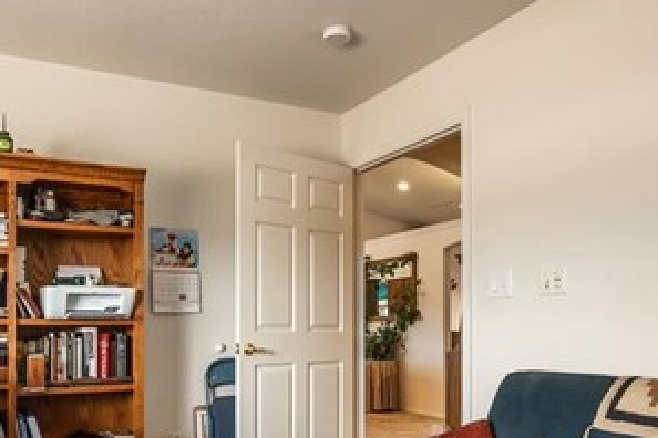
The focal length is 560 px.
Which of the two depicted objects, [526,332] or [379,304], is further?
[379,304]

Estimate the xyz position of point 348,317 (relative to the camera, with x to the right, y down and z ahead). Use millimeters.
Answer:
(107, 637, 3533)

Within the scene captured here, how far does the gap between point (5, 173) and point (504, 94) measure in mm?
2289

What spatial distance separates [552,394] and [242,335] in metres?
1.49

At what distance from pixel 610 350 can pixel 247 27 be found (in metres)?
2.07

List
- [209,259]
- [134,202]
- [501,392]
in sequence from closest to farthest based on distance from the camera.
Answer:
[501,392] → [134,202] → [209,259]

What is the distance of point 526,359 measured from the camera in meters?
2.54

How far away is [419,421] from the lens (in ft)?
20.6

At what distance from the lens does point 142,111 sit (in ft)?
10.5

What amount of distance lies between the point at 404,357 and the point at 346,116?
4088mm

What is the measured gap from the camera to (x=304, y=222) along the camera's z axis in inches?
133

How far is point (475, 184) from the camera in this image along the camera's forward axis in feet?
9.48

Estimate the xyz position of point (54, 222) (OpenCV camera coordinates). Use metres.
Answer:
(-1.32, 0.01, 2.54)

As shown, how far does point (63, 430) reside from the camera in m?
2.64

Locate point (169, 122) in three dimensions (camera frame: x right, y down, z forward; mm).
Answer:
(-952, -548, 3297)

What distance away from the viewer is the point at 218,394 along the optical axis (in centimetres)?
309

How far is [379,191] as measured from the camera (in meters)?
6.66

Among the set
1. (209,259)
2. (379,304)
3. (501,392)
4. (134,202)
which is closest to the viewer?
(501,392)

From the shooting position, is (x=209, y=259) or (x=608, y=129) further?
(x=209, y=259)

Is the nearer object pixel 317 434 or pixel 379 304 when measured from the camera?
pixel 317 434

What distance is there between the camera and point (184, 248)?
3204mm

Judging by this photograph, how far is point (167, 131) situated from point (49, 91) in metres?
0.67

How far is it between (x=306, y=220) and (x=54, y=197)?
1.43 metres
